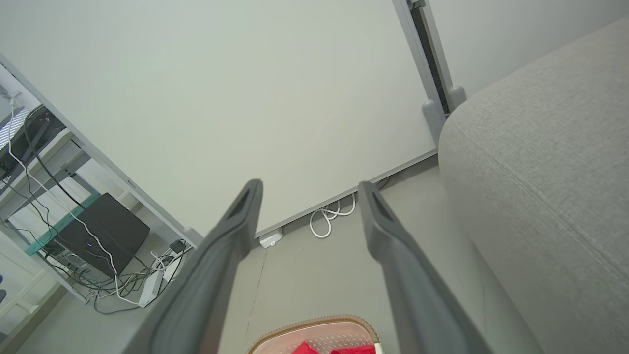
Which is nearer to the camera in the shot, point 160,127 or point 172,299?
point 172,299

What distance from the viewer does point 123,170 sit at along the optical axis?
0.807 metres

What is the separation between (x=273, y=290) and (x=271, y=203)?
0.293 metres

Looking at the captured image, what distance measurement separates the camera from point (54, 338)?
1.458 m

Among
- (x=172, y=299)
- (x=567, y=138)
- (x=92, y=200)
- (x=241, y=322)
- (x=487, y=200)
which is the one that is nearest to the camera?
(x=172, y=299)

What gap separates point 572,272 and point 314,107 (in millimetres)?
619

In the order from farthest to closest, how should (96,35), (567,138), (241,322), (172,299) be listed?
(241,322) > (96,35) > (567,138) > (172,299)

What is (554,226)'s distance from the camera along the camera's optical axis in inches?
8.04

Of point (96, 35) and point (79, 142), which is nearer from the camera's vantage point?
point (96, 35)

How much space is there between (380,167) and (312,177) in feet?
0.755

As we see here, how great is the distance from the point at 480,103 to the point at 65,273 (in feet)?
8.032

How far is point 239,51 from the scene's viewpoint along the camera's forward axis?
2.034 ft

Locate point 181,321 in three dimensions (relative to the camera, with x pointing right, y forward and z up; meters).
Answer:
(-0.031, 0.056, -0.035)

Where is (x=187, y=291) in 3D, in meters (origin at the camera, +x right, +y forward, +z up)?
(-0.032, 0.061, -0.030)

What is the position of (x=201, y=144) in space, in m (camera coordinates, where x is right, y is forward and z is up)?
(-0.353, 0.757, 0.097)

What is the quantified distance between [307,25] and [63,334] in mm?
2289

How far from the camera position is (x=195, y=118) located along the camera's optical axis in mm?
713

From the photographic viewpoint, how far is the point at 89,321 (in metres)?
1.357

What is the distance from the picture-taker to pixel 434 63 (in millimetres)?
642

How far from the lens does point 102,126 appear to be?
723 millimetres

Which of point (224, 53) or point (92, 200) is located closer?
point (224, 53)

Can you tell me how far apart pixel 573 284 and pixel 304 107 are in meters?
0.635

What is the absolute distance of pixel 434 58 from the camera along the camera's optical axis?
63.3 cm
